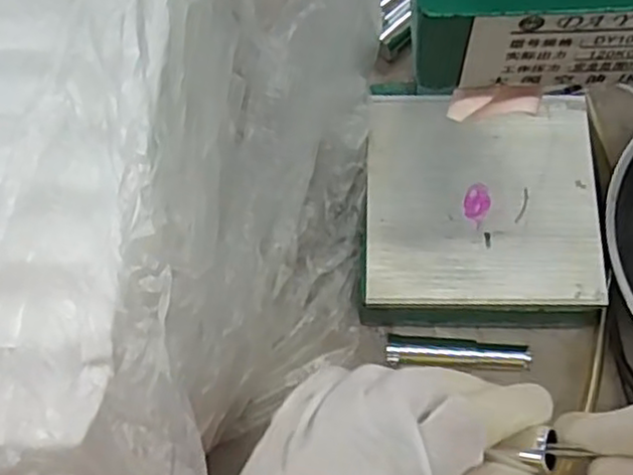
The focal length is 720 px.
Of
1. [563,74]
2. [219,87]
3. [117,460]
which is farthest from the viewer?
[219,87]

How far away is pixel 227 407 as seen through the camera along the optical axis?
35.5 centimetres

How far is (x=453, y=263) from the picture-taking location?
362mm

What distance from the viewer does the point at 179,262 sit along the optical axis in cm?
27.9

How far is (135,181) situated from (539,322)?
24.4 cm

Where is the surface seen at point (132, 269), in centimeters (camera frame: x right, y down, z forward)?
(-5.9, 1.0, 23.3)

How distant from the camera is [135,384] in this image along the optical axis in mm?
230

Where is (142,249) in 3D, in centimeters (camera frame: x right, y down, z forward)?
(-5.6, 0.4, 23.3)

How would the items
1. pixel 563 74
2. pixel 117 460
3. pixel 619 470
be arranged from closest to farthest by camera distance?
1. pixel 563 74
2. pixel 117 460
3. pixel 619 470

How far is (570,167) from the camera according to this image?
376 millimetres

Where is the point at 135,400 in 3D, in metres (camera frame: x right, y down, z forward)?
(-0.056, 0.051, 0.228)

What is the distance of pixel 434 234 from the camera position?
0.368m

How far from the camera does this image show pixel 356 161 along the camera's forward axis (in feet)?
1.259

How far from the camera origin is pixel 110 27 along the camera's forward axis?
250 millimetres

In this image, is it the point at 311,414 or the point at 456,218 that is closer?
the point at 311,414

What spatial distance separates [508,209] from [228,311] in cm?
15.6

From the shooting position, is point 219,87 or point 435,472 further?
point 219,87

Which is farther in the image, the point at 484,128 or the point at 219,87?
the point at 484,128

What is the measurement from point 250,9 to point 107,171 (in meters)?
0.158

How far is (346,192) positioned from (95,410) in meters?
0.198

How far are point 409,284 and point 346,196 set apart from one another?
2.44 inches

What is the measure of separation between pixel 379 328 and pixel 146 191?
7.83 inches

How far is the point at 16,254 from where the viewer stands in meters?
0.242
